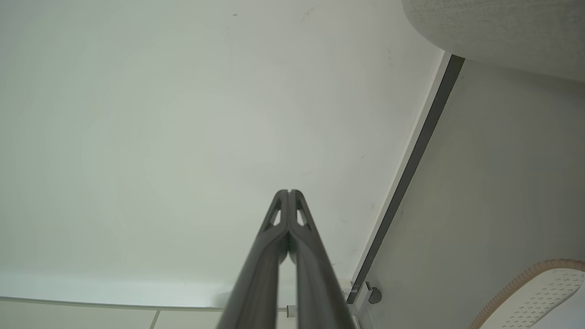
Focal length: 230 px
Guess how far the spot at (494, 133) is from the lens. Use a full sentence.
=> The spot at (494, 133) is at a depth of 48.3 cm.
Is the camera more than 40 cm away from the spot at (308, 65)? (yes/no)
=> Yes.
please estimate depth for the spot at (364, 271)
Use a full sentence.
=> The camera sees the spot at (364, 271) at a depth of 102.3 cm.
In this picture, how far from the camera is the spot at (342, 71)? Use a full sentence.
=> The spot at (342, 71) is at a depth of 56.8 cm.
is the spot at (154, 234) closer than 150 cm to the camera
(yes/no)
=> Yes.
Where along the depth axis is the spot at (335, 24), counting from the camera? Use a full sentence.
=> From the viewpoint of this photo, the spot at (335, 24) is 51.1 cm away.
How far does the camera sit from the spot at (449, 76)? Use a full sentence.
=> Along the camera's viewing axis, the spot at (449, 76) is 58.0 cm out.
